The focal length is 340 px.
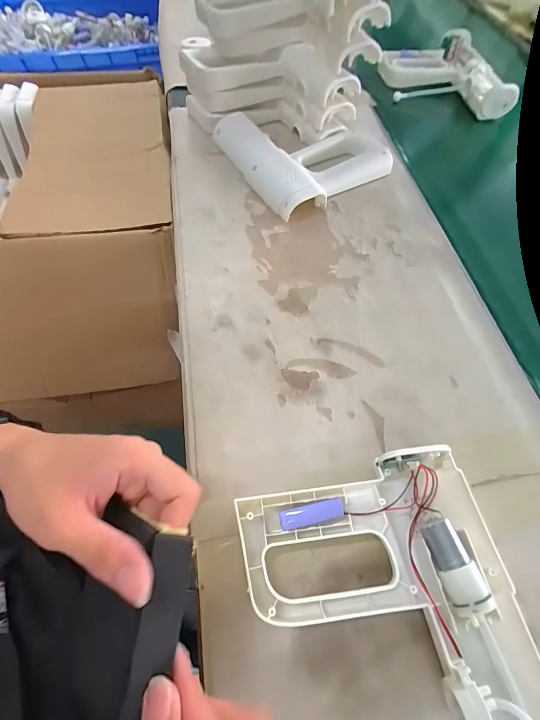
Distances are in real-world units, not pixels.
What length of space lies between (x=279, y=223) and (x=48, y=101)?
1.830 feet

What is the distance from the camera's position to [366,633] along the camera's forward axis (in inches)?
9.76

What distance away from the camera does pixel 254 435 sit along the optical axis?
313 millimetres

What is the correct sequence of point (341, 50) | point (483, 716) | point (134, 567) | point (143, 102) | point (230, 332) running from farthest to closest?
point (143, 102) > point (341, 50) > point (230, 332) > point (483, 716) > point (134, 567)

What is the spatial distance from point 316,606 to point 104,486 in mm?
179

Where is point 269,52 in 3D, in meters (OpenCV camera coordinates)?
(-0.001, -0.445, 0.490)

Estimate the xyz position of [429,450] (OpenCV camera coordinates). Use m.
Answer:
(0.121, 0.069, 0.257)

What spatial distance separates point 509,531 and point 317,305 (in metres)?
0.270

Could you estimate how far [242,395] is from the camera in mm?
331

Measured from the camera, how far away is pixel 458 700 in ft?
0.681

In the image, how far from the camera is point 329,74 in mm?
433

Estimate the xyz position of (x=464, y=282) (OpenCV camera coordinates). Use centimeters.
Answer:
(22.3, -8.9, 38.8)

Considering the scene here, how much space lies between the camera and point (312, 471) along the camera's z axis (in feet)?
0.990

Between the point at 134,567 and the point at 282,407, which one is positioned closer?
the point at 134,567

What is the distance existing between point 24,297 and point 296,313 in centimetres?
36.5

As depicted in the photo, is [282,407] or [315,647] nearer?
[315,647]

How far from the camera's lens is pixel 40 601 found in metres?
0.296

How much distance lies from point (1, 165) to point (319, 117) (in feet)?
2.172

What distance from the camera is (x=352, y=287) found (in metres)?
0.393

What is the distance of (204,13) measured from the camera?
1.486ft

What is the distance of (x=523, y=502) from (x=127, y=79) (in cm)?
93.0

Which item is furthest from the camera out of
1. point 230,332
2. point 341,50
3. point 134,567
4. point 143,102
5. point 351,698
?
point 143,102
